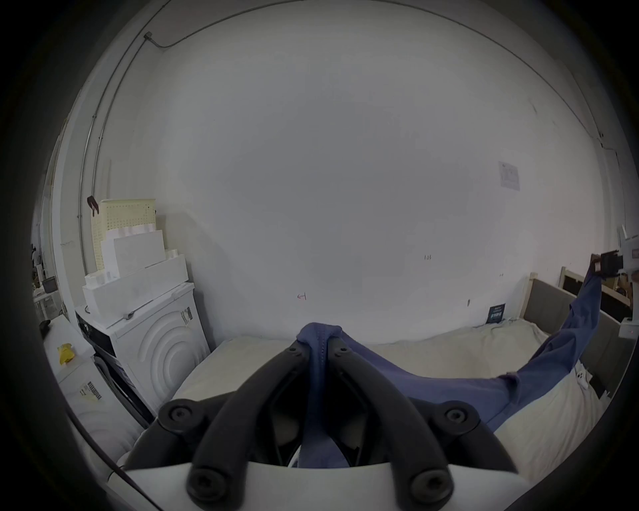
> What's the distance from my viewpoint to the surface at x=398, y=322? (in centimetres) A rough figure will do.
Along the camera's viewing axis, the surface at x=398, y=322 is 94 centimetres out.
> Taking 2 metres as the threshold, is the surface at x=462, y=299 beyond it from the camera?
Nope
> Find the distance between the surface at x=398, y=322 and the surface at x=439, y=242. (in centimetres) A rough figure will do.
Measured point to point, the surface at x=398, y=322 and the surface at x=439, y=242 are 48 centimetres apart.
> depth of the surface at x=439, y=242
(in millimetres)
The z-distance from the camera to the surface at x=439, y=242 is 846 millimetres.
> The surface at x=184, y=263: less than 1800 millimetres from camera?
Yep
